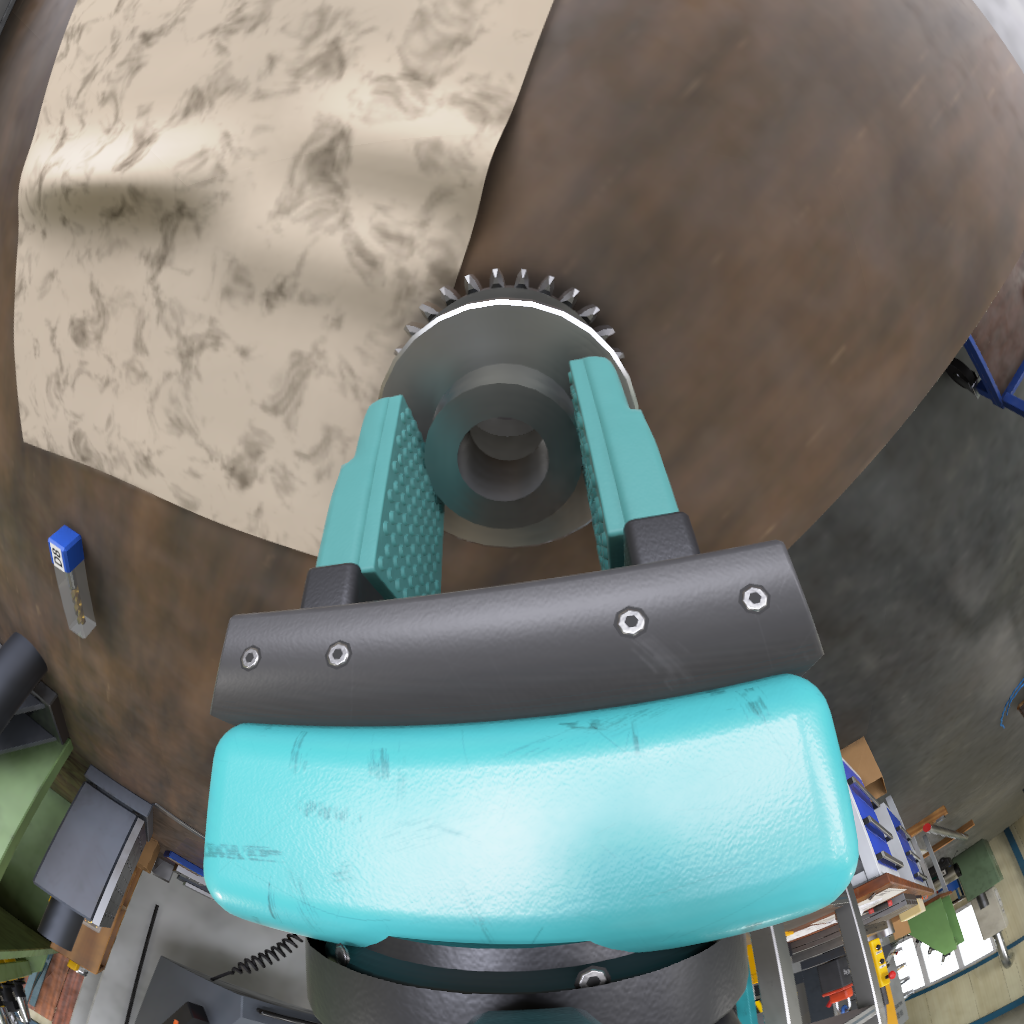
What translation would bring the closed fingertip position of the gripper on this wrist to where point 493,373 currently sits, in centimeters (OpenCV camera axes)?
(-0.2, -1.4, -0.7)

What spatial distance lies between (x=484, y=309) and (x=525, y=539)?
7.4cm

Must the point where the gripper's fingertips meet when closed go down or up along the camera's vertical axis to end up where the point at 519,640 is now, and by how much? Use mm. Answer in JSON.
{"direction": "down", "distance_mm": 40}

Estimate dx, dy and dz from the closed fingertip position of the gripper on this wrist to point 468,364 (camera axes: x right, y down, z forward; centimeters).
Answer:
(-0.9, -1.9, 0.1)

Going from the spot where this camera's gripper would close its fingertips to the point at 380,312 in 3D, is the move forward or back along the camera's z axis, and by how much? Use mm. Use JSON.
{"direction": "forward", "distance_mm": 42}

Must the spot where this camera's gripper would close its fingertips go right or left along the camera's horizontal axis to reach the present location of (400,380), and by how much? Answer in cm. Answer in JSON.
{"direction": "left", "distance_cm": 2.9}

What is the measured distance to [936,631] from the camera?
4.580 ft

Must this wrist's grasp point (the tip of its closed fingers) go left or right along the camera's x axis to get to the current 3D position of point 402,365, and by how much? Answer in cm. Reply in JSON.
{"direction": "left", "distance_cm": 2.8}

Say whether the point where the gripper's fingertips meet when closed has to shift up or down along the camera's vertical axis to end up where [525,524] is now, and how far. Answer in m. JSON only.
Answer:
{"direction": "down", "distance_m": 0.026}

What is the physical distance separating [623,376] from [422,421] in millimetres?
60

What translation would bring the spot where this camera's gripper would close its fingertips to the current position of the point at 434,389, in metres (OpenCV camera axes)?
(-0.019, -0.013, 0.005)

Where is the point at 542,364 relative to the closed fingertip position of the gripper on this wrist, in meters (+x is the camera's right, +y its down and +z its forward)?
(0.012, -0.019, 0.000)

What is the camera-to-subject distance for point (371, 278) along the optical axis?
162mm

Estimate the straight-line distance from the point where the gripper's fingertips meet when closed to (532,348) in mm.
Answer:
25

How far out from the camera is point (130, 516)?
0.229 metres

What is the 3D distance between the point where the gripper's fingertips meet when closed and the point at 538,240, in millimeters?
86

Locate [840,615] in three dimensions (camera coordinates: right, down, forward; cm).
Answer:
(111.2, 35.0, 134.4)

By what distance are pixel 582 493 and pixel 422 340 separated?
6.7 cm

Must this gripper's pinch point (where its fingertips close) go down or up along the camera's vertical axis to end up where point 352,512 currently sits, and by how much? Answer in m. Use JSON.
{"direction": "down", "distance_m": 0.022}

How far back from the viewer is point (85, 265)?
15.4cm
